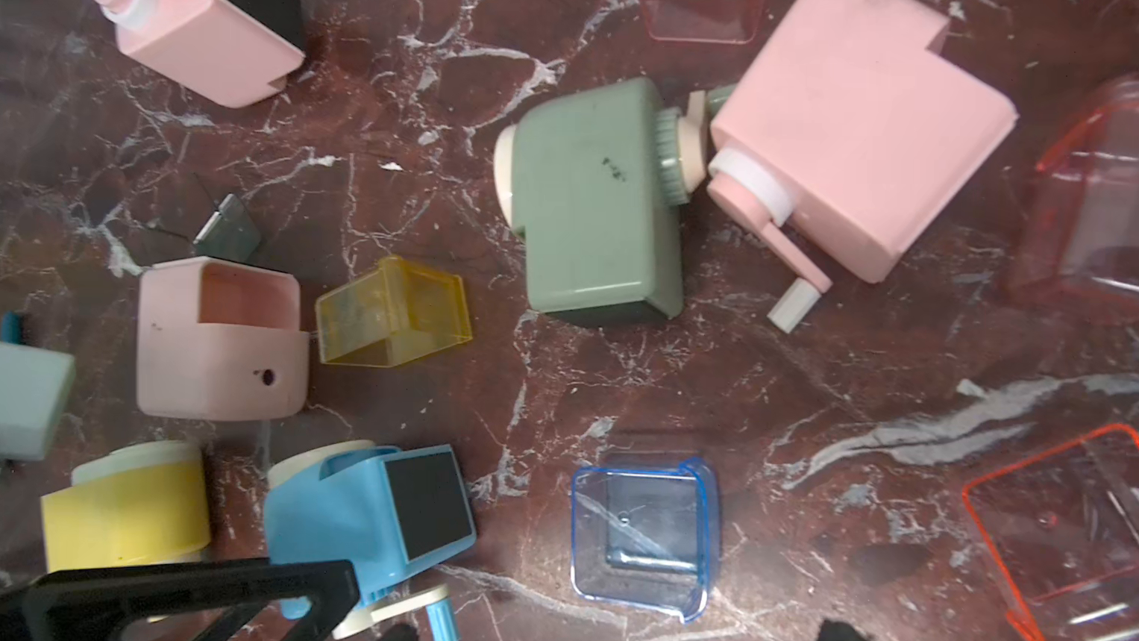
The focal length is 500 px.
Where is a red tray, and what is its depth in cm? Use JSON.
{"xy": [1114, 558], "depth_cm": 17.4}
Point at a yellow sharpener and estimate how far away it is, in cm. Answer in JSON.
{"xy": [124, 519], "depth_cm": 28.2}
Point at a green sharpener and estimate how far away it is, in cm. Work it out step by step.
Pixel: (594, 200)
Opposite edges: (511, 229), (688, 190)
Size in the image = sqrt((688 - 511)^2 + (229 - 190)^2) = 181 px
Real size: about 7.0 cm
Depth = focal length * real size / size in the image = 500 * 7.0 / 181 = 19.3 cm
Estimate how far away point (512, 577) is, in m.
0.25
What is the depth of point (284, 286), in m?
0.30
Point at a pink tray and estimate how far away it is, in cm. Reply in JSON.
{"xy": [1135, 192], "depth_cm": 13.7}
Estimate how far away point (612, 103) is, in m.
0.18
